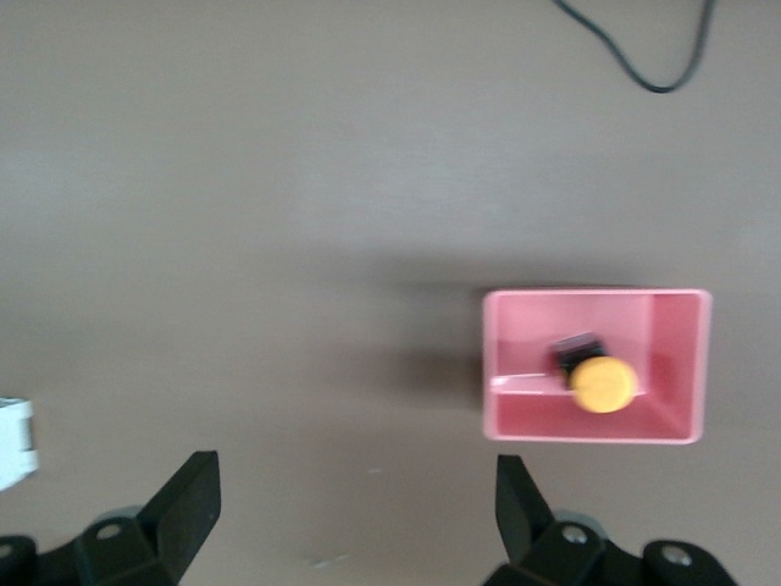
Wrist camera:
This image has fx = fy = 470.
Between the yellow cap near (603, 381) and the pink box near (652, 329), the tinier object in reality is the yellow cap.
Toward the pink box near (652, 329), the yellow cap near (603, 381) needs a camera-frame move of 7.1 cm to the right, 3.0 cm up and 6.9 cm forward.
